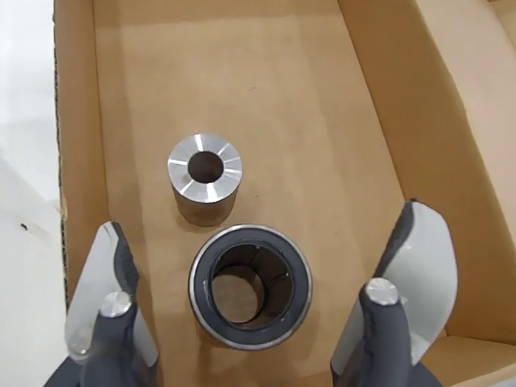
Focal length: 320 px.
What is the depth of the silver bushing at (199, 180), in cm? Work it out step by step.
True size ≈ 3.6 cm
Endpoints: (173, 189), (242, 167)
Size in the image = √((242 - 173)² + (189 - 167)²) = 72 px
Depth = focal length × true size / size in the image = 320 × 3.6 / 72 = 16.0 cm
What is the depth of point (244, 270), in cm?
18.8
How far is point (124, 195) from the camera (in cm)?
20.0
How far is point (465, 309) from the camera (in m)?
0.189
